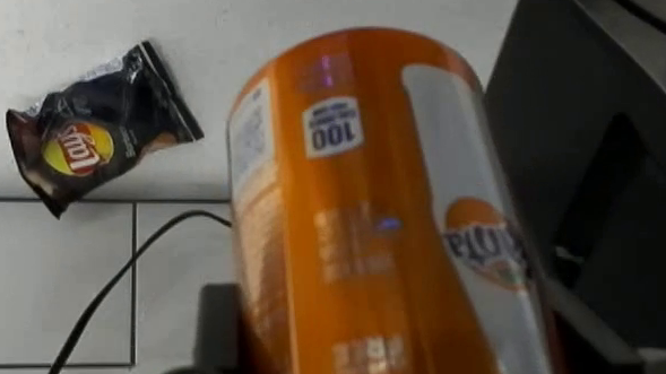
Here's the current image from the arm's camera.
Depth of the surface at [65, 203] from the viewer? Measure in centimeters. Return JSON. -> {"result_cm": 73.8}
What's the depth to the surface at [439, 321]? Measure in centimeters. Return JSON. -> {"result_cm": 12.8}
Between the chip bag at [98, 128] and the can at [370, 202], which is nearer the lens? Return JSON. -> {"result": "can"}
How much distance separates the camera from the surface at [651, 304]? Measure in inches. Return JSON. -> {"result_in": 21.5}
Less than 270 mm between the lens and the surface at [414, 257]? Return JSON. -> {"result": true}
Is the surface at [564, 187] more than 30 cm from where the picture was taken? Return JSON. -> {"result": true}
